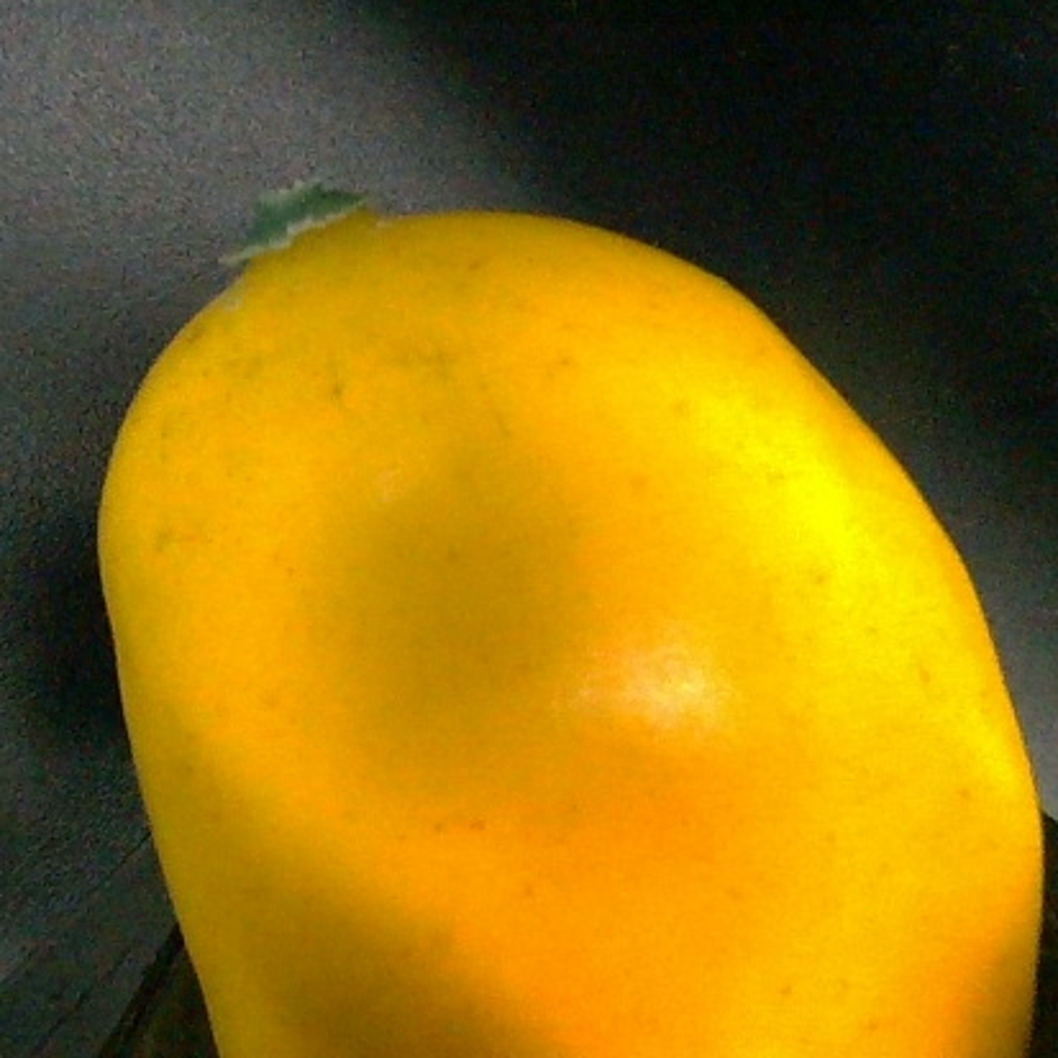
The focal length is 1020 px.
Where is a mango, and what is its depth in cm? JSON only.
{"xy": [577, 746], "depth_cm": 6.1}
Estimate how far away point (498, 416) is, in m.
0.062
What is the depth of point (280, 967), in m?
0.062
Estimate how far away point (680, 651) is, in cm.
6.1
